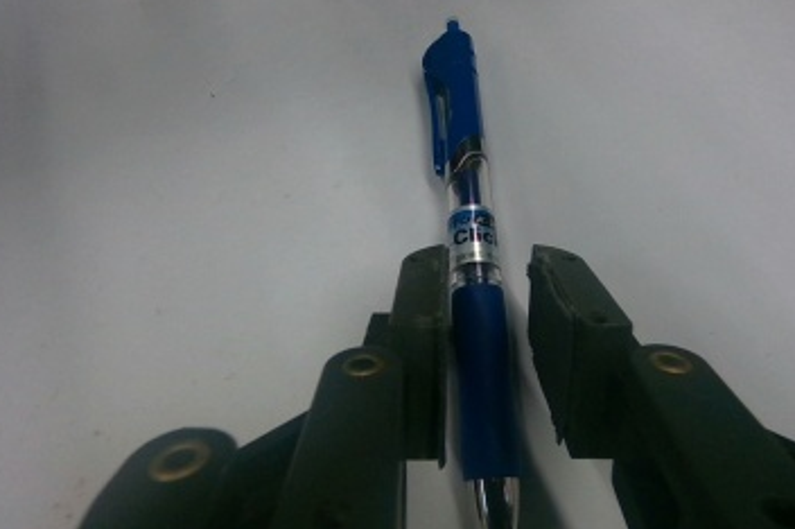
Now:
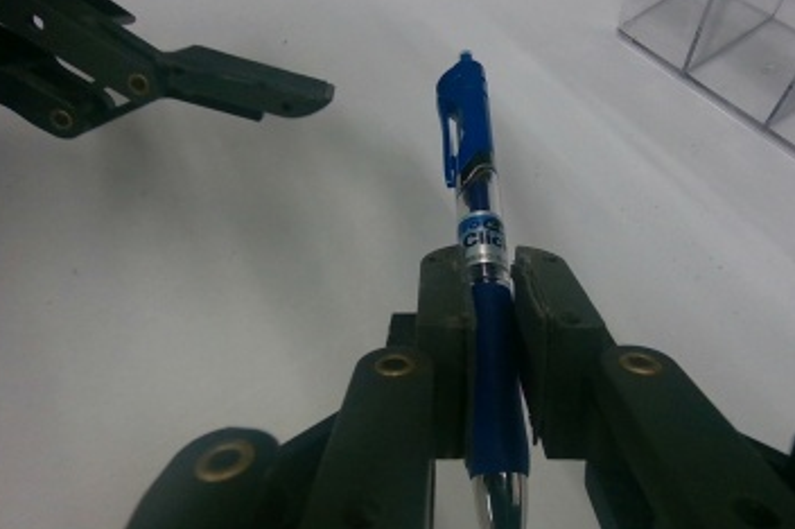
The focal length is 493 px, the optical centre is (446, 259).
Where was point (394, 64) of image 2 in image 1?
hidden
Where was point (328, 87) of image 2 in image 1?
moved
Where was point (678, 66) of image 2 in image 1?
out of view
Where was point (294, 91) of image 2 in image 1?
moved
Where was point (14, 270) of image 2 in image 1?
out of view
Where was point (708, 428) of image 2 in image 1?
on the gripper
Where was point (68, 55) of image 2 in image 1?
moved
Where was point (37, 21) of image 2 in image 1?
moved
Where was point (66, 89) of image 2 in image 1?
moved
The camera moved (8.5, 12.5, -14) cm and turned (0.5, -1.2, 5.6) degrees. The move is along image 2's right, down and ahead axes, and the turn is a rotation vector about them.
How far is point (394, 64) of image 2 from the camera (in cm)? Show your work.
In image 1: hidden, so can't triangulate
Depth ~ 23.9 cm
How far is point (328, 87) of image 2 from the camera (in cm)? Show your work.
In image 1: it moved, so can't triangulate
Depth ~ 14.3 cm
